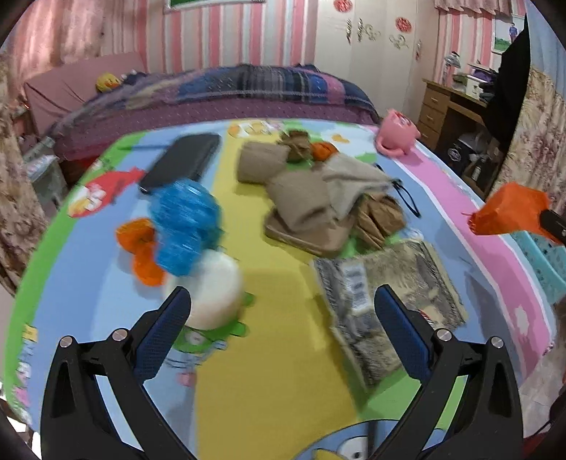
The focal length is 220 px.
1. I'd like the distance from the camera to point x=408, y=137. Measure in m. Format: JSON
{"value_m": 0.332}
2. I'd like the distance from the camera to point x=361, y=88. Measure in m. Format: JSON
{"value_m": 2.046}
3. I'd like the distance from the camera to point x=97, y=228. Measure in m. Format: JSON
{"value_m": 0.193}
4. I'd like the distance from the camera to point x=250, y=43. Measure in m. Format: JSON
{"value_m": 2.067}
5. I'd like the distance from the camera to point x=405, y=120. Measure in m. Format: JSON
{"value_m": 0.328}
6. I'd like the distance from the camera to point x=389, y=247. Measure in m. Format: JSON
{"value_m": 0.172}
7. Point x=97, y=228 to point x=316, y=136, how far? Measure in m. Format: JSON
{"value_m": 0.371}
